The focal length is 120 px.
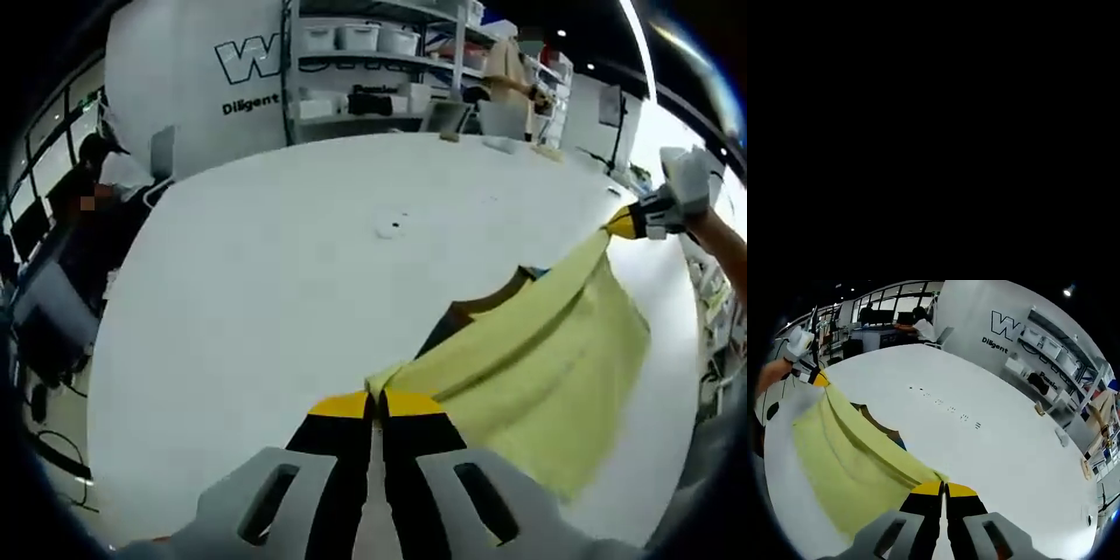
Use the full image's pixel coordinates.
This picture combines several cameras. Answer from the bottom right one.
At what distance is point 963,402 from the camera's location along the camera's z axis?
378mm

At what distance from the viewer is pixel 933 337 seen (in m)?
1.618

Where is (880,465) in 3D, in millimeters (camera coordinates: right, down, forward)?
(-96, 62, 175)

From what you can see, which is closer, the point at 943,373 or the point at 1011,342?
the point at 943,373

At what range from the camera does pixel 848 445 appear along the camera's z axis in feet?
0.578

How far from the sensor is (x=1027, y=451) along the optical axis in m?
0.305

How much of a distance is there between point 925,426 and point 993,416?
0.228 metres

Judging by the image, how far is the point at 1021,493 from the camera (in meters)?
0.208

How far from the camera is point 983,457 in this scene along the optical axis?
10.03 inches

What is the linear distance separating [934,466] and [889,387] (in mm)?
266

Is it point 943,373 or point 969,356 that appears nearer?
point 943,373

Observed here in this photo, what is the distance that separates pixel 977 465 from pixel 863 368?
521 millimetres

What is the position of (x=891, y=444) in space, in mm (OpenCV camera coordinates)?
(-84, 30, 197)

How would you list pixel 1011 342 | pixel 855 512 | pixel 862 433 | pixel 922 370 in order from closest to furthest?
pixel 855 512 → pixel 862 433 → pixel 922 370 → pixel 1011 342

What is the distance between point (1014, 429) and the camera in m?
0.361

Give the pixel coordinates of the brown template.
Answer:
(878, 425)

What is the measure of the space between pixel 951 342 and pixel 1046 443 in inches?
97.53

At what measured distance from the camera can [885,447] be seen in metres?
0.189
